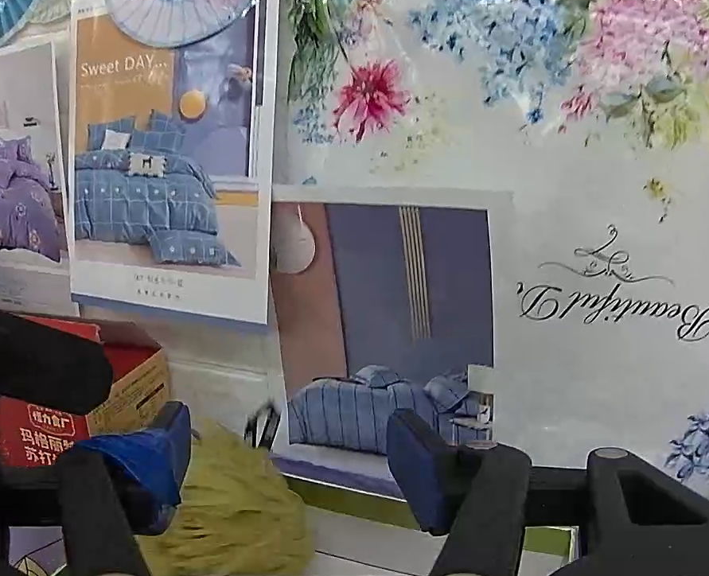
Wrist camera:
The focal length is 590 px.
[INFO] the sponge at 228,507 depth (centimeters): 31.2
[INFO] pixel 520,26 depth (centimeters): 35.5
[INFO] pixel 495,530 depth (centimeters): 7.2
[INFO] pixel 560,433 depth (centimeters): 41.7
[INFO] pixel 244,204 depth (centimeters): 43.5
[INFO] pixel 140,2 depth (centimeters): 43.1
